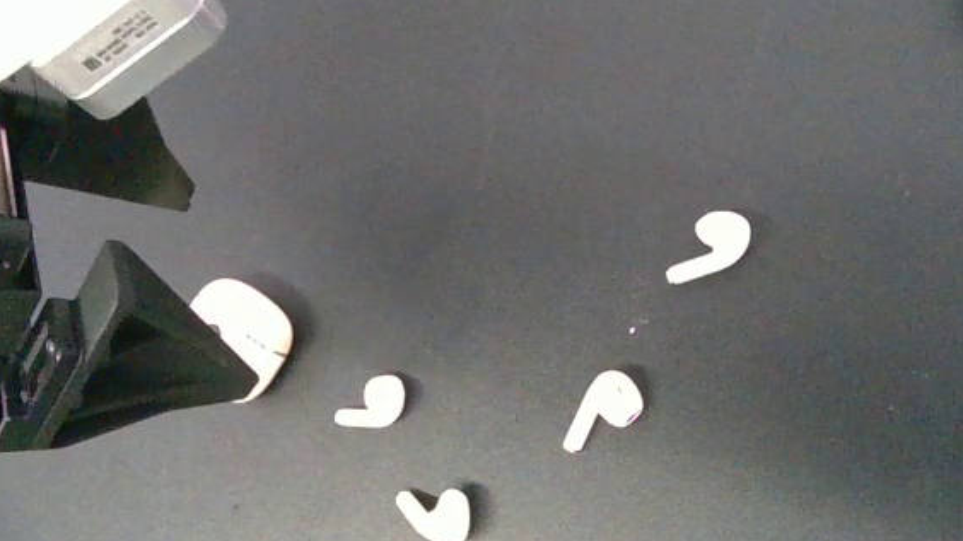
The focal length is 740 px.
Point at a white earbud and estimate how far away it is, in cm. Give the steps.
Pixel: (723, 229)
Edges: (695, 278), (734, 214)
Apparent size = √((734 - 695)² + (278 - 214)²) = 75 px
Actual size ≈ 2.6 cm
Depth = focal length · actual size / apparent size = 740 · 2.6 / 75 = 25.7 cm
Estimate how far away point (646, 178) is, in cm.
27.5
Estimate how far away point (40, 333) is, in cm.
18.1
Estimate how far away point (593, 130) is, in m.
0.29
